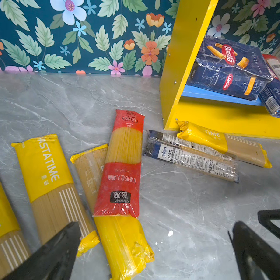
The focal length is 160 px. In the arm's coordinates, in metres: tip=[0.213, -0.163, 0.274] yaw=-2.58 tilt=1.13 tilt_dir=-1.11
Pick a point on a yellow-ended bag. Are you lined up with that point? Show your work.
Yellow-ended bag: at (122, 242)
Where the gripper would land if lowered vertically: (128, 258)
Offset right in the image ≈ -0.013 m
Offset up in the image ≈ 0.022 m
Image right, in the arm's axes = (cos(yaw), sin(yaw)) = (cos(-2.58), sin(-2.58)) = (-0.846, -0.533)
Image up, in the arm's axes = (-sin(yaw), cos(yaw)) = (0.533, -0.846)
Move = offset right * image right + offset up * image up = -0.013 * (-0.846, -0.533) + 0.022 * (0.533, -0.846) = (0.023, -0.012) m
Goal = tip + move = (0.213, -0.163) + (0.023, -0.012) = (0.236, -0.175) m
Distance to move = sqrt(0.023^2 + (-0.012)^2) = 0.026 m
Lined up (within 0.02 m)? 0.026 >= 0.02, so no
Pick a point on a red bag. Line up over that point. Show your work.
Red bag: at (123, 164)
Where the gripper would land if lowered vertically: (128, 258)
Offset right in the image ≈ -0.028 m
Offset up in the image ≈ 0.160 m
Image right, in the arm's axes = (cos(yaw), sin(yaw)) = (cos(-2.58), sin(-2.58)) = (-0.846, -0.533)
Image up, in the arm's axes = (-sin(yaw), cos(yaw)) = (0.533, -0.846)
Move = offset right * image right + offset up * image up = -0.028 * (-0.846, -0.533) + 0.160 * (0.533, -0.846) = (0.109, -0.120) m
Goal = tip + move = (0.213, -0.163) + (0.109, -0.120) = (0.322, -0.283) m
Distance to move = sqrt(0.109^2 + (-0.120)^2) = 0.162 m
Lined up already (within 0.02 m)? 0.162 >= 0.02, so no
